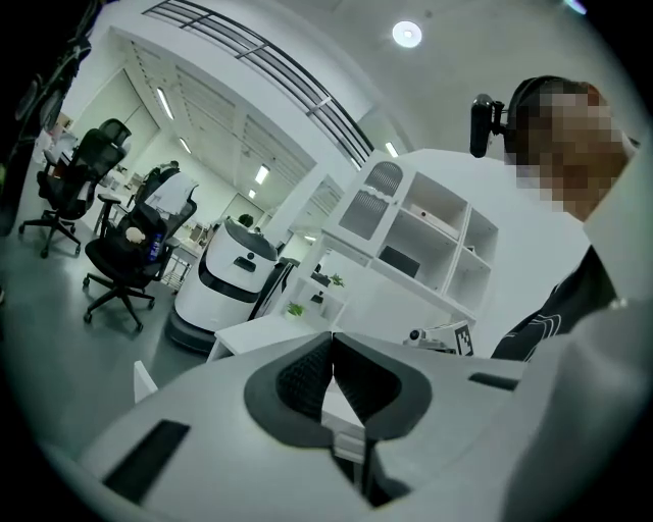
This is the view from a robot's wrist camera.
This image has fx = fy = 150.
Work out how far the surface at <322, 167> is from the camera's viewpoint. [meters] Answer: 2.026 m
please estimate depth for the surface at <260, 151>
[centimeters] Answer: 273.3 cm
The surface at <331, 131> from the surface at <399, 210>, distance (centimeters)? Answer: 234.8 cm
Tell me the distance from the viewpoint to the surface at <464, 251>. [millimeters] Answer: 691 mm
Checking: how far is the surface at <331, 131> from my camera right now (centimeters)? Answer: 213.8 cm
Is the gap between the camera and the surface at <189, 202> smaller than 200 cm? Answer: yes
